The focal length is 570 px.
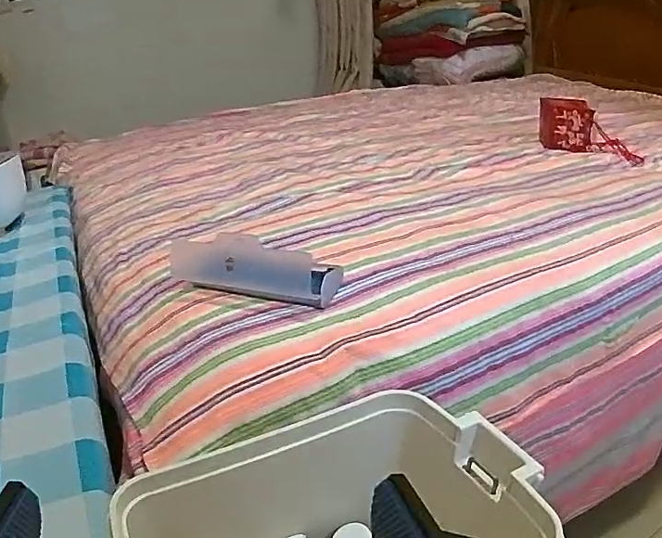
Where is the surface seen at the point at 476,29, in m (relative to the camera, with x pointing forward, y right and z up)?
(2.463, 0.718, 1.114)

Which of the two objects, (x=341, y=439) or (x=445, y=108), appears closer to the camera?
(x=341, y=439)

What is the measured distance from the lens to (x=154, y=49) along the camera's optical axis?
2.687m

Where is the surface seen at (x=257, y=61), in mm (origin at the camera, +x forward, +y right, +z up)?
(2959, -356, 1130)

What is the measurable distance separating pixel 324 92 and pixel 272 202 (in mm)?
2467

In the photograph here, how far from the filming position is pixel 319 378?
1.452ft

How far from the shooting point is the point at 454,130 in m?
1.251

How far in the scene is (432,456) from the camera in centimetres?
37.7

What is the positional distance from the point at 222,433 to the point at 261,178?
1.934ft

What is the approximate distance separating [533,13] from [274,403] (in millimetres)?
2625

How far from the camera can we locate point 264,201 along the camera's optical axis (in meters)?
0.810

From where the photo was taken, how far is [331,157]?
3.460ft

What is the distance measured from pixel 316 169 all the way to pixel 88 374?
1.941ft

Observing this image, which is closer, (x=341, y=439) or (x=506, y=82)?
(x=341, y=439)

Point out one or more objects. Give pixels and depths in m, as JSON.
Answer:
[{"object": "bed", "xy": [485, 227], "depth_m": 0.687}, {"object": "pale grey flat box", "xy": [262, 274], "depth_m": 0.515}, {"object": "small red pouch", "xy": [568, 125], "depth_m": 1.068}]

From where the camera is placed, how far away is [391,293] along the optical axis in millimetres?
538

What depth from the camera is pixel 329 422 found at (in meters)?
0.375
